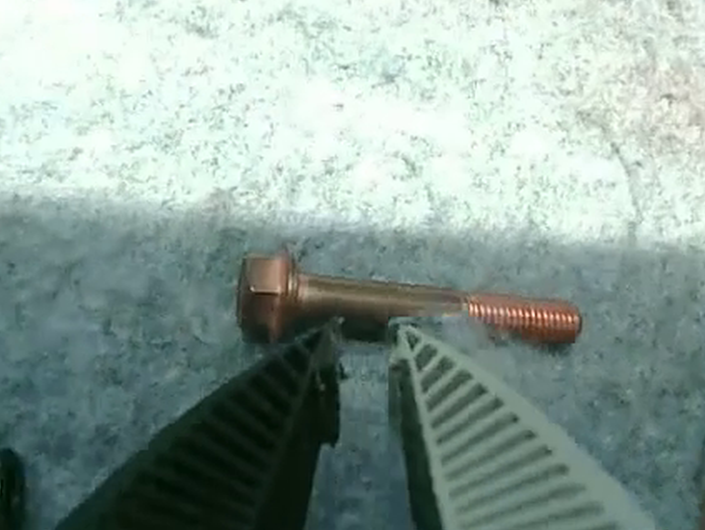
1. Could you estimate how far the surface at <534, 504> is from the camera?
8.6 cm.
2. what is distance of the surface at <100, 319> to the camera
15.1 cm.
3. Find the distance between the surface at <60, 80> and the camera.
15.0 cm.
4. How far does the camera sit from the surface at <182, 285>?
15.4 cm.
5. Work out whether the surface at <432, 524> or the surface at <410, 117> is the more distant one.
The surface at <410, 117>.
